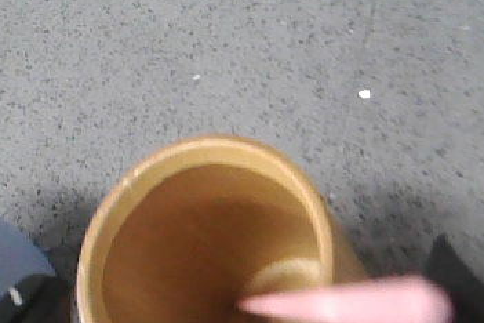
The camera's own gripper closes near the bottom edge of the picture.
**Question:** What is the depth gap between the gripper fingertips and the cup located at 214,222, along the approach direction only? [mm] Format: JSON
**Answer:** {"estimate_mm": 135}

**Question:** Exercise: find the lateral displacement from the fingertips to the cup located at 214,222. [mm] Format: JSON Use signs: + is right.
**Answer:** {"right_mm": -9}

